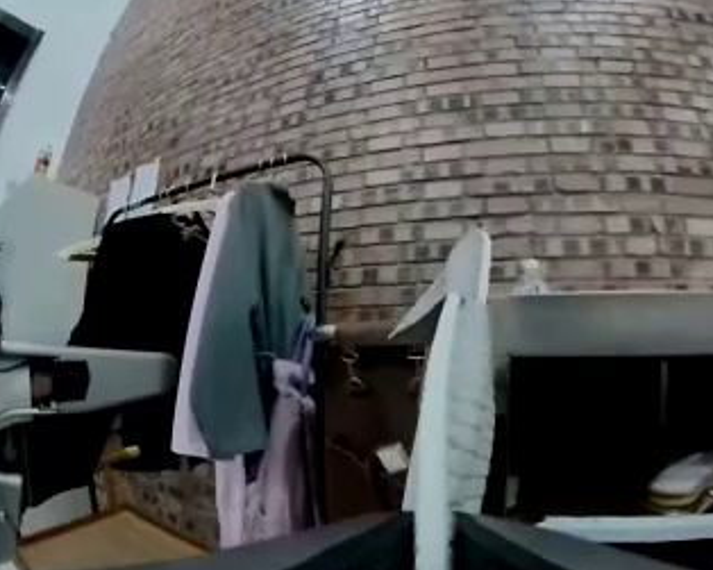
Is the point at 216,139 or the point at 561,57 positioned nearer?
the point at 561,57

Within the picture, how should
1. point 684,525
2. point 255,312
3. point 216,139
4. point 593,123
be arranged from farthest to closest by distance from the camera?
point 216,139 > point 593,123 > point 255,312 > point 684,525

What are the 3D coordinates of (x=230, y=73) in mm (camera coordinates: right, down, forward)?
(-600, -962, 1493)

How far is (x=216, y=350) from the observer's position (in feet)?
1.877

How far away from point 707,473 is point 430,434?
0.572 metres

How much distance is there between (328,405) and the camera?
1.774ft

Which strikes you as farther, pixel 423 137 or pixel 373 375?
pixel 423 137

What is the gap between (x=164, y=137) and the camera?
63.06 inches

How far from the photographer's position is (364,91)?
1.146m

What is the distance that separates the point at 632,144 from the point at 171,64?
223.5 centimetres

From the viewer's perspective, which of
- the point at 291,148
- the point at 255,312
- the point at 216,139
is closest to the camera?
the point at 255,312

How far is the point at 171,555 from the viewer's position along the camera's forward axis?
0.476 m

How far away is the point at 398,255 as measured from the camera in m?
0.968

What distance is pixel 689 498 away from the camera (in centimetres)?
26.9

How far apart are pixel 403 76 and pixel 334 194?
0.470 m

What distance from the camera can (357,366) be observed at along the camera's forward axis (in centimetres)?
49.1

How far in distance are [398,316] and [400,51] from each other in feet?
3.092

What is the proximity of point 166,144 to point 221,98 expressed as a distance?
13.74 inches

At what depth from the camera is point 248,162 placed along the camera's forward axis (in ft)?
4.262

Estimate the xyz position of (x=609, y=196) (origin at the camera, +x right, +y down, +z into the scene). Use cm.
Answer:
(65.4, -26.1, 75.2)

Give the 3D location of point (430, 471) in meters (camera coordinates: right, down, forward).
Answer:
(0.022, 0.059, 0.097)

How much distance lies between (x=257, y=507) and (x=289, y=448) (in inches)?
5.53

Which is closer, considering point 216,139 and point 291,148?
point 291,148
